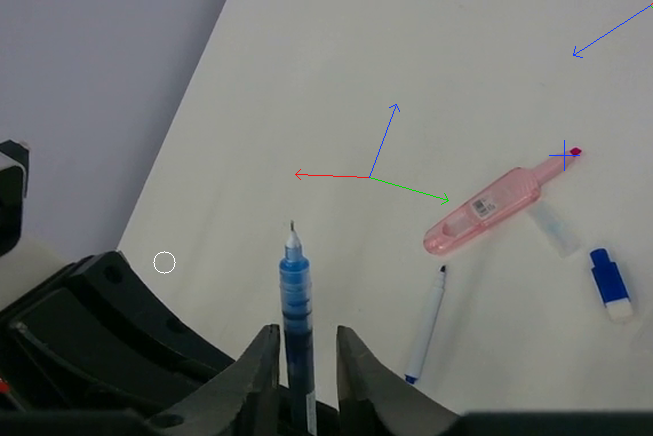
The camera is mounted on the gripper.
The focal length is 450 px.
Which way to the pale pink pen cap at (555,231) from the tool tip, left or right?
right

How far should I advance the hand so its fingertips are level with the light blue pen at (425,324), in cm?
10

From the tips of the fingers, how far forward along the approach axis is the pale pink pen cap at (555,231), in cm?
13

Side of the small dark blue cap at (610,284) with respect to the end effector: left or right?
right

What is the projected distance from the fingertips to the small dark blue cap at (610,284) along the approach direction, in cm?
8

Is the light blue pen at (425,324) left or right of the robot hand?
right

